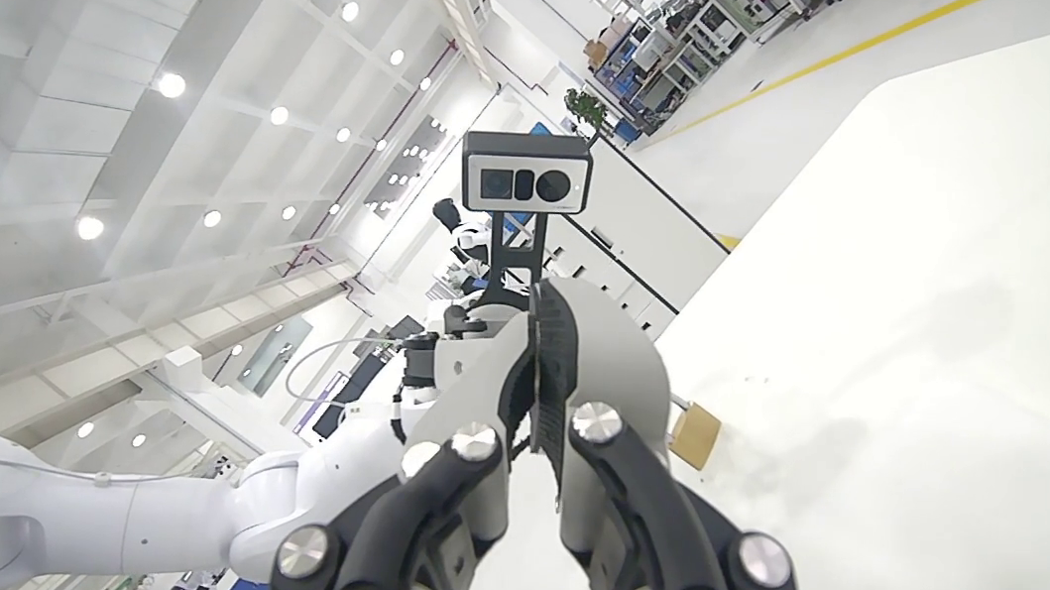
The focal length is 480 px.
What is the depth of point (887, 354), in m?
0.285
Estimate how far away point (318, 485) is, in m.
0.432
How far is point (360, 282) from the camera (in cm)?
694.2
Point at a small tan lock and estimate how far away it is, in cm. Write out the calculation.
Location: (694, 437)
Edges: (682, 460), (707, 410)
Apparent size = sqrt((707 - 682)^2 + (460 - 410)^2) = 56 px
Actual size: about 4.6 cm
Distance from the camera = focal length * actual size / apparent size = 480 * 4.6 / 56 = 39.4 cm
